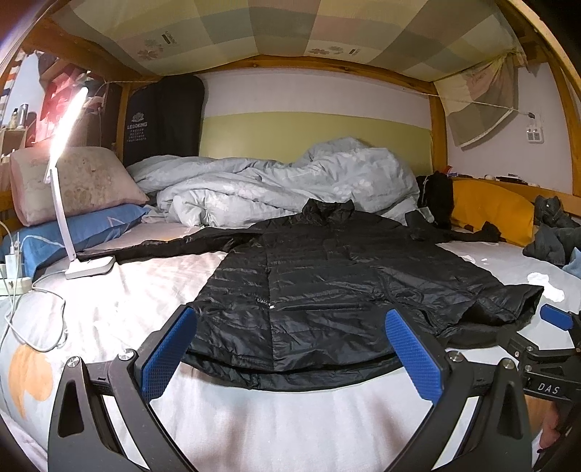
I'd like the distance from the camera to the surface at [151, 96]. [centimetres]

About 89.3 centimetres

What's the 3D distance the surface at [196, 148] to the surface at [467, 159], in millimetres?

About 1579 millimetres

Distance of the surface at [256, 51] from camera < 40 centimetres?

No

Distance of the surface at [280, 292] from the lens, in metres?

About 0.322 metres

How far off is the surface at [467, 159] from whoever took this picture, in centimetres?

About 95.1 centimetres

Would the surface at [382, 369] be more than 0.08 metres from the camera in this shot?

Yes

